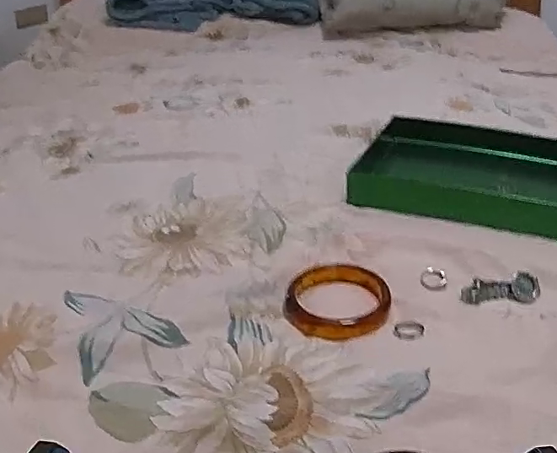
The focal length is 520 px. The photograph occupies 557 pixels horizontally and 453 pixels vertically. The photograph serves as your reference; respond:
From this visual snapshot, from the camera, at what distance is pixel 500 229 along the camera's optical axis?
43.9 cm

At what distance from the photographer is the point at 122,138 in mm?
716

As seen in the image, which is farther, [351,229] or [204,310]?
[351,229]

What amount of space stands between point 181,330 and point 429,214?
0.252 metres

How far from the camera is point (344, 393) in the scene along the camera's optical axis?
28.2 cm

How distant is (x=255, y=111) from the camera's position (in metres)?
0.786

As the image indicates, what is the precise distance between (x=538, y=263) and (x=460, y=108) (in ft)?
1.514

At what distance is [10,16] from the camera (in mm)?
1968

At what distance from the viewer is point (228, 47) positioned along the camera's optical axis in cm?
137.5

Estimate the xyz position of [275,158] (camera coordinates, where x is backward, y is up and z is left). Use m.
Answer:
(-0.599, 0.079, 0.003)

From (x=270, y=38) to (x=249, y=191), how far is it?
104.3 cm

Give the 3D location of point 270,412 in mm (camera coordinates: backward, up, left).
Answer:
(-271, -101, 5)

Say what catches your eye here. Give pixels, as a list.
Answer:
- amber bangle (337, 304)

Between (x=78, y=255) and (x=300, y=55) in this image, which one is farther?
(x=300, y=55)

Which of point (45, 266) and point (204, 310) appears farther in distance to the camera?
point (45, 266)

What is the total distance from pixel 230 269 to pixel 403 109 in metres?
0.491

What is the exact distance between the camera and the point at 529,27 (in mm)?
1378

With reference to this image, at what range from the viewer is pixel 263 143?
2.120ft
